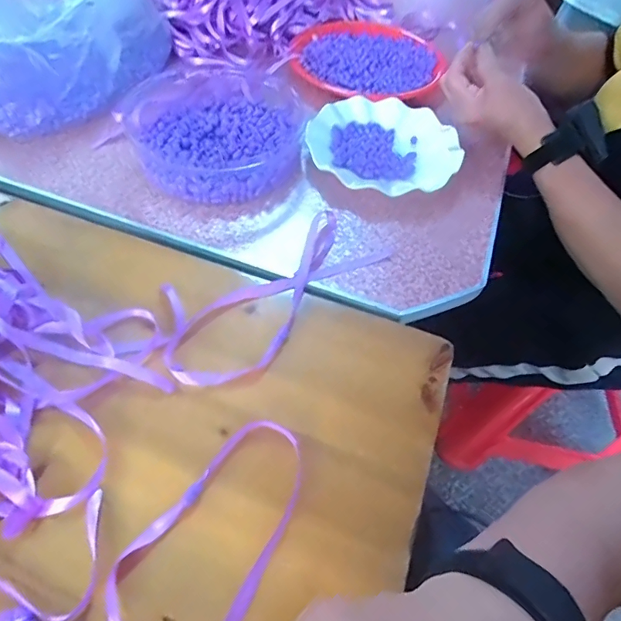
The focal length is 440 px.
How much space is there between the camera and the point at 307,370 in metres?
0.366

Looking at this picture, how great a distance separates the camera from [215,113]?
0.559 metres

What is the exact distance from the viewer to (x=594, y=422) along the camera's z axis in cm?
119.2

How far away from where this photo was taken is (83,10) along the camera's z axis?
0.531m

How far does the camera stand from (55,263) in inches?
16.58

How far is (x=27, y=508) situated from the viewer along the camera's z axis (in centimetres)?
28.6

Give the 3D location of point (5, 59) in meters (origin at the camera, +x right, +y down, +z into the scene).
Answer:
(-0.326, -0.268, 0.475)

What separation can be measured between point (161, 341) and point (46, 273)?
14.0 centimetres

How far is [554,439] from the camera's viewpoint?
3.809ft

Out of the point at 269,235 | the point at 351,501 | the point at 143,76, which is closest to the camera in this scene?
the point at 351,501

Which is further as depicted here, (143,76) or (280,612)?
(143,76)

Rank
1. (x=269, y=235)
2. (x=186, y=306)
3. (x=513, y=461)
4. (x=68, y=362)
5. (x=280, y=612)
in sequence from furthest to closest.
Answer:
(x=513, y=461)
(x=269, y=235)
(x=186, y=306)
(x=68, y=362)
(x=280, y=612)

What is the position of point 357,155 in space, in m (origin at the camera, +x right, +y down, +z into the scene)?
(0.056, -0.187, 0.537)

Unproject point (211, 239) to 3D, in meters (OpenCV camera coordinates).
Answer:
(-0.102, -0.072, 0.456)

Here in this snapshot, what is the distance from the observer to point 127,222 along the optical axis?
0.461 m

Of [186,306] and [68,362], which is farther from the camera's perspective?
[186,306]

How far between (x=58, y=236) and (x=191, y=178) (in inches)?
5.71

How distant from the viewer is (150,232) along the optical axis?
45.4cm

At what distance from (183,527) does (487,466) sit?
3.189 feet

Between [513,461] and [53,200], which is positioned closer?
[53,200]

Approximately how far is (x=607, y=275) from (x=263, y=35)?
23.50 inches

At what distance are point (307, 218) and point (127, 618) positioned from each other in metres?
0.375

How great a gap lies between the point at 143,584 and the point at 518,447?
0.973 m
